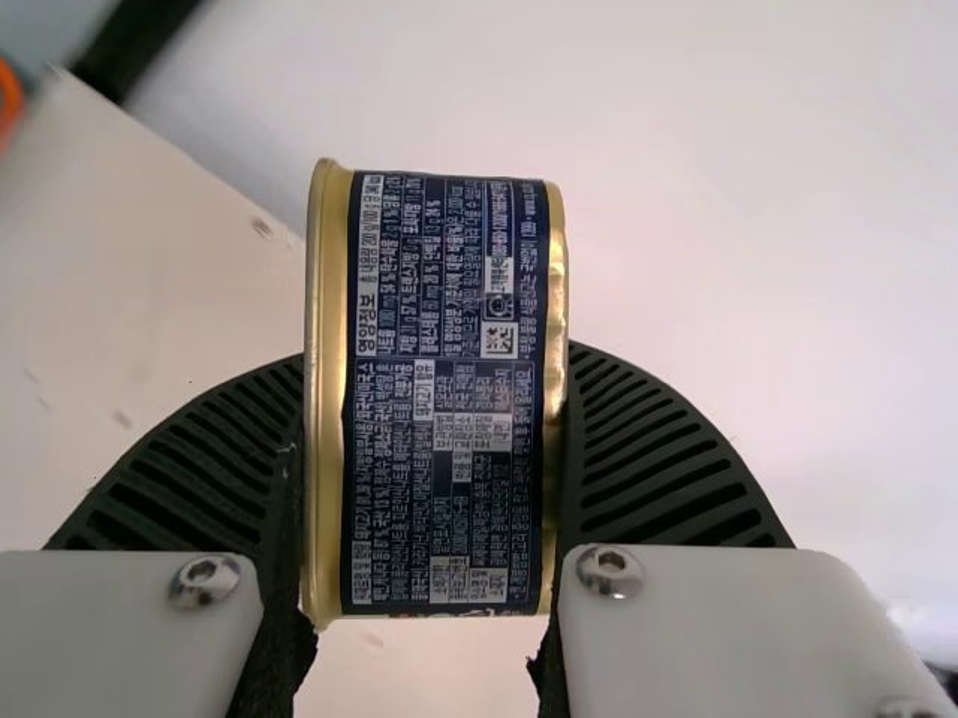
Determine the length of the can @ (x=437, y=277). In millimeters, please. Format: JSON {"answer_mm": 80}
Across, is the can @ (x=437, y=277) bigger than 100 mm? Format: JSON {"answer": false}
